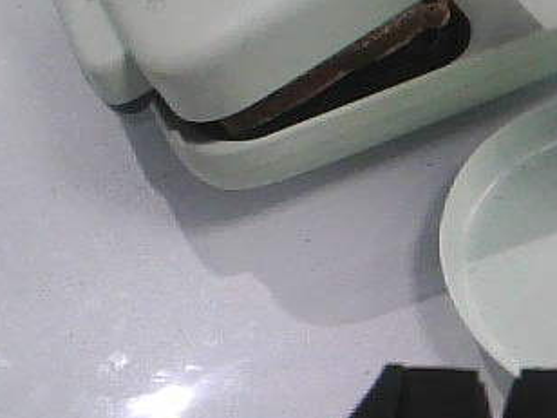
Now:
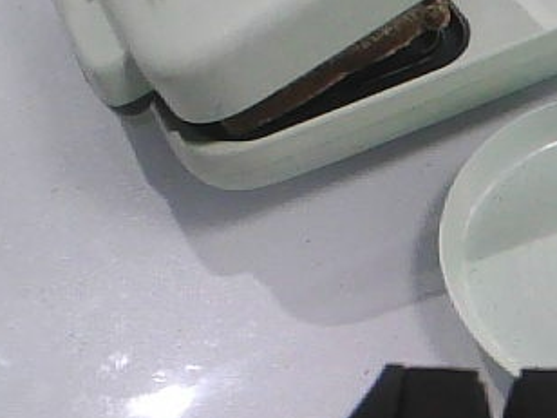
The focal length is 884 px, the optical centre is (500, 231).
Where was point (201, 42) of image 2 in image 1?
[201, 41]
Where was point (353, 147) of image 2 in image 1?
[353, 146]
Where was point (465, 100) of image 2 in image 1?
[466, 99]
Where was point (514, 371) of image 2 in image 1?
[514, 372]
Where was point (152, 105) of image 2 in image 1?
[152, 104]
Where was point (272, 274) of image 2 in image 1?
[272, 273]
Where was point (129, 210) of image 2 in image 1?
[128, 210]
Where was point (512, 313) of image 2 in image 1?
[513, 313]
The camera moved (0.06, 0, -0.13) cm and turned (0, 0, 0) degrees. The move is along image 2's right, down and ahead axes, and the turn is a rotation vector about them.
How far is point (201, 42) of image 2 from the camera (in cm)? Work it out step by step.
In image 1: (201, 41)
Lens distortion: small
Without the rotation = (201, 41) rotated by (0, 0, 0) degrees = (201, 41)
Parallax in y = 41 − 42 = -1 px, too small to triangulate
Estimated depth ≈ 35.0 cm
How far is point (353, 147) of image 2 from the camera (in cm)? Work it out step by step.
In image 1: (353, 146)
Lens distortion: small
Without the rotation = (353, 146) rotated by (0, 0, 0) degrees = (353, 146)
Parallax in y = 146 − 147 = -1 px, too small to triangulate
Estimated depth ≈ 41.8 cm
